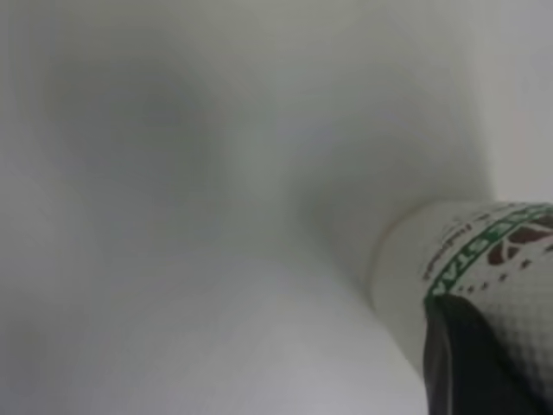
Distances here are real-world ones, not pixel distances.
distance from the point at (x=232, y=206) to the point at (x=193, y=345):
5.5 cm
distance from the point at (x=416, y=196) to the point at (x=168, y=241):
9.9 cm
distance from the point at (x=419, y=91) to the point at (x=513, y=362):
13.1 cm
